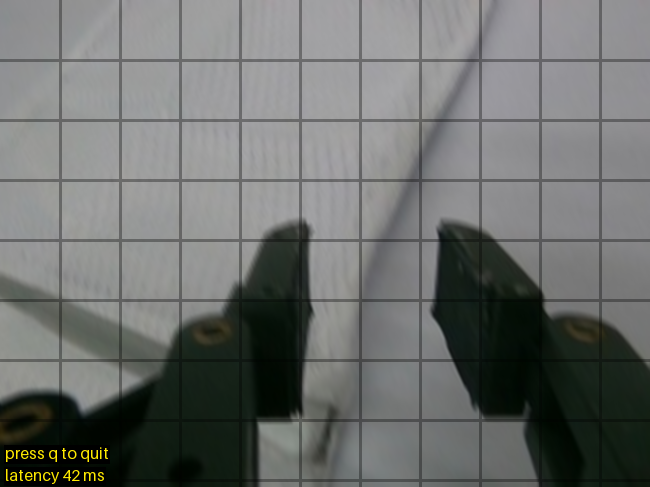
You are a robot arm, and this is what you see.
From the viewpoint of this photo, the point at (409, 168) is 169 mm away.
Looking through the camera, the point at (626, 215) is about 132 mm away.
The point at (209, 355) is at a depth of 67 mm.
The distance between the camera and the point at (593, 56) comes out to 163 mm.
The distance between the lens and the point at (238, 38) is 261 mm.
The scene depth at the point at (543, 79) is 167 mm.
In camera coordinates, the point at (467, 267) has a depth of 84 mm.
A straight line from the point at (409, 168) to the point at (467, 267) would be 91 mm long.
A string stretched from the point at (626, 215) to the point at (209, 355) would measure 130 mm.
